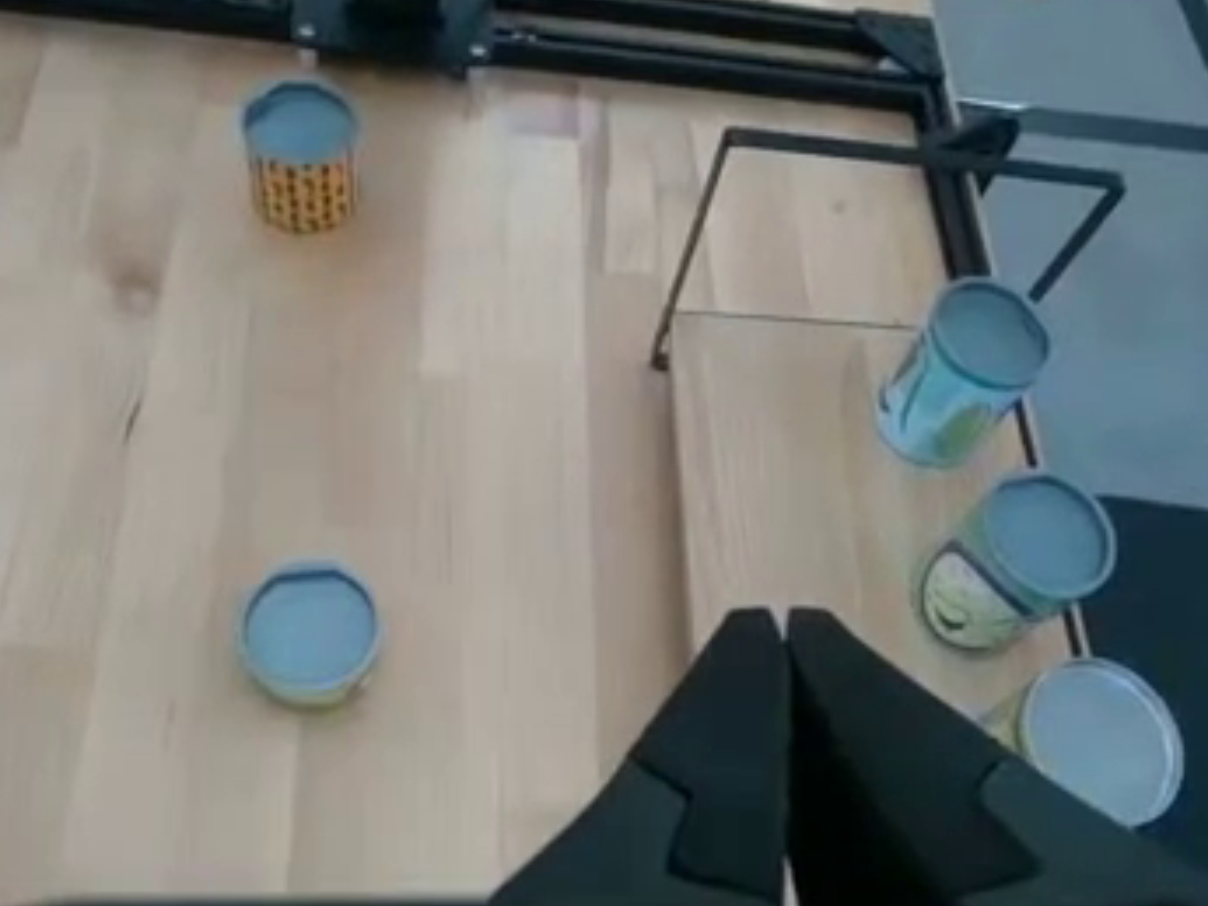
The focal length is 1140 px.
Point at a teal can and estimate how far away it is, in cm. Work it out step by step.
Location: (978, 358)
Edge pixels: (912, 459), (1015, 292)
Span in pixels = sqrt((1015 - 912)**2 + (459 - 292)**2) = 196 px
Real span ~ 10.1 cm
Depth = focal length * real span / span in pixels = 1140 * 10.1 / 196 = 58.7 cm
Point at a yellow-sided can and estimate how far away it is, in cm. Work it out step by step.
Location: (299, 124)
Edge pixels: (299, 82), (299, 232)
Span in pixels = 232 - 82 = 150 px
Real span ~ 8.4 cm
Depth = focal length * real span / span in pixels = 1140 * 8.4 / 150 = 63.8 cm
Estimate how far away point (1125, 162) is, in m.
2.172
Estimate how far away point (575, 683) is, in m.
0.567
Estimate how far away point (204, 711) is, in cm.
52.6
